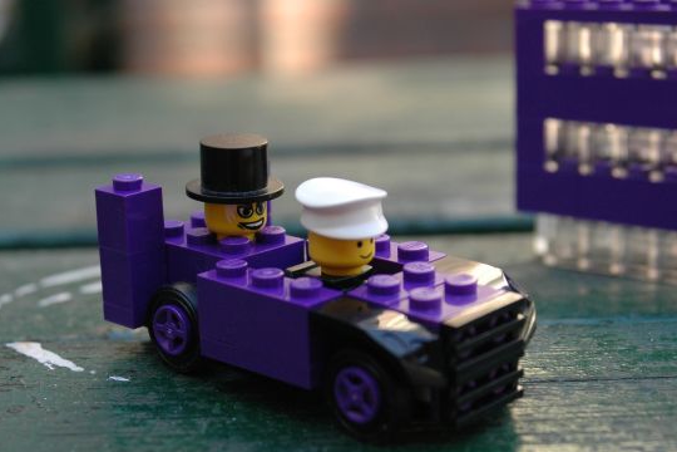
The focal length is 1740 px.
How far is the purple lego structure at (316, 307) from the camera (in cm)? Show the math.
Edges: (94, 207), (520, 365)
Actual span ≈ 7.1 cm
Span in the image = √((520 − 94)² + (365 − 207)²) = 454 px
Depth = focal length × actual span / span in the image = 1740 × 7.1 / 454 = 27.2 cm
